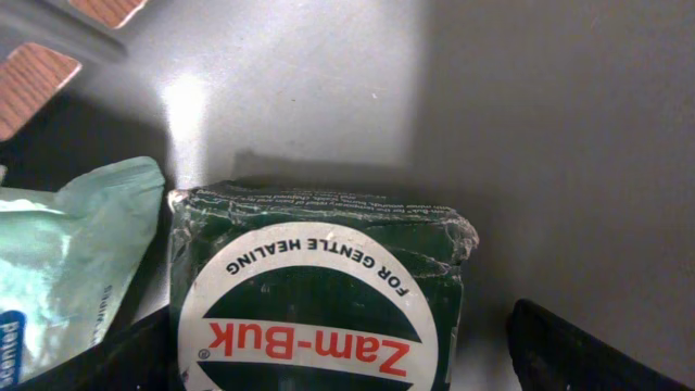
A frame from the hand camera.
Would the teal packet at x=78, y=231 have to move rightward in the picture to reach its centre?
yes
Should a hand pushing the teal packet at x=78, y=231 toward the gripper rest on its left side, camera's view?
yes
